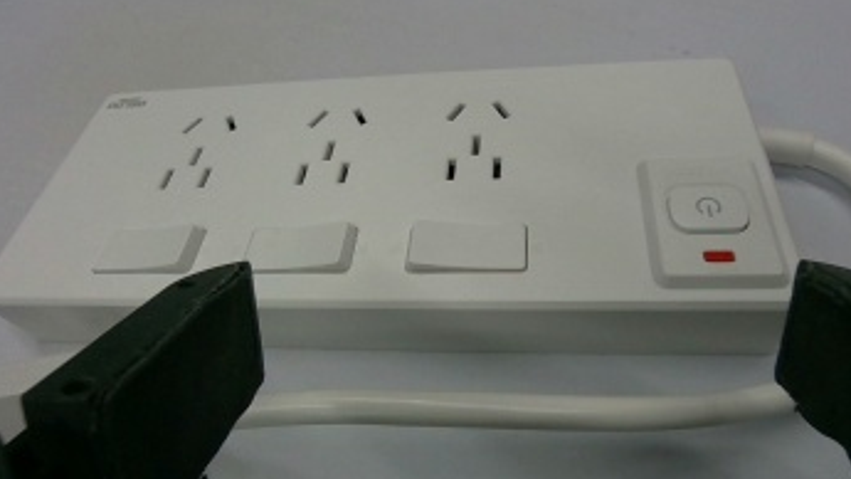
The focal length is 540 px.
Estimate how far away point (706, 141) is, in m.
0.144
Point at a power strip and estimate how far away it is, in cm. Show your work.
Location: (415, 193)
Edges: (39, 197), (779, 207)
Size in pixels = √((779 − 39)² + (207 − 197)²) = 740 px
Actual size ≈ 20.9 cm
Distance = focal length × actual size ÷ size in pixels = 540 × 20.9 ÷ 740 = 15.3 cm
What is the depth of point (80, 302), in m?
0.139
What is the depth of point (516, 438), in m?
0.129
